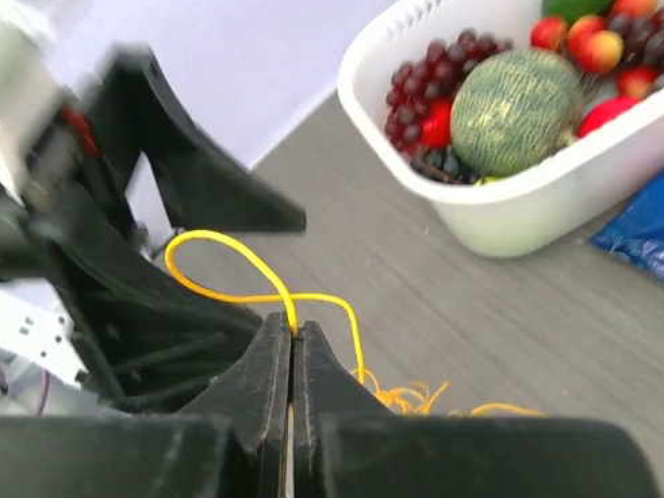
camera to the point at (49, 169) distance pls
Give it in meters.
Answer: 0.185 m, roughly.
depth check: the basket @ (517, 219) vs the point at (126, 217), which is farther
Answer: the basket @ (517, 219)
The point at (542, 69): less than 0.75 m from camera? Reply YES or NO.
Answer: YES.
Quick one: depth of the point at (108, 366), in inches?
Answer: I'd say 7.9 in.
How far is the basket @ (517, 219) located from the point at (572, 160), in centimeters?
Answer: ~7.6 cm
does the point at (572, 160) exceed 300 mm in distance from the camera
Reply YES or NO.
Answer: YES.
